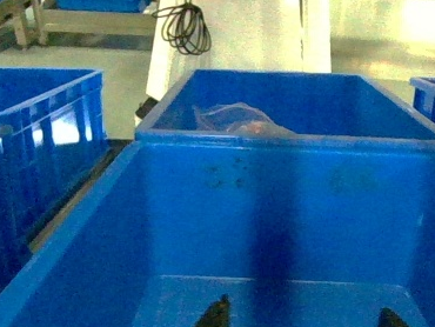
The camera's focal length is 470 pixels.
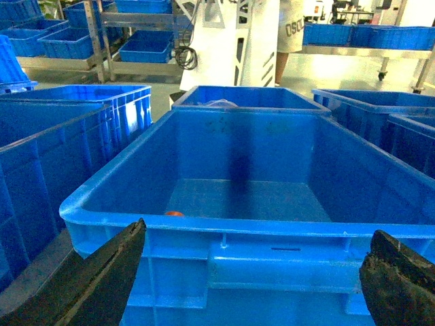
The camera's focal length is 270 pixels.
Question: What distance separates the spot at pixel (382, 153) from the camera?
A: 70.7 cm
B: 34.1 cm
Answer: B

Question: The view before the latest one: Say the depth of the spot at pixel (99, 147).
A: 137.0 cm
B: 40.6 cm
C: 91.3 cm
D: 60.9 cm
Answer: C

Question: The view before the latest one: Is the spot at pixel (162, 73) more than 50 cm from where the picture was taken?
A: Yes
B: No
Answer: A

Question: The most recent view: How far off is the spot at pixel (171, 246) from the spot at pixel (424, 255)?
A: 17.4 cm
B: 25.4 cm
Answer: A

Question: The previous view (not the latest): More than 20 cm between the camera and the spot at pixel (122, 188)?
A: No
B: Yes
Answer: B

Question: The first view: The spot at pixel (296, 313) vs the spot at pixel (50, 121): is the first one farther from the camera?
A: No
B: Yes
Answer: A

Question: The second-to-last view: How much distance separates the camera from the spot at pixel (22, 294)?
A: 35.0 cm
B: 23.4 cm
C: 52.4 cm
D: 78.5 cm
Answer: B

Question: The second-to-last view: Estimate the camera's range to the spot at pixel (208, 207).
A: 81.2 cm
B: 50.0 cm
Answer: B

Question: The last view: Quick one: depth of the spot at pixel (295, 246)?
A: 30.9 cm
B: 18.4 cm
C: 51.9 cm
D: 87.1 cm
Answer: B

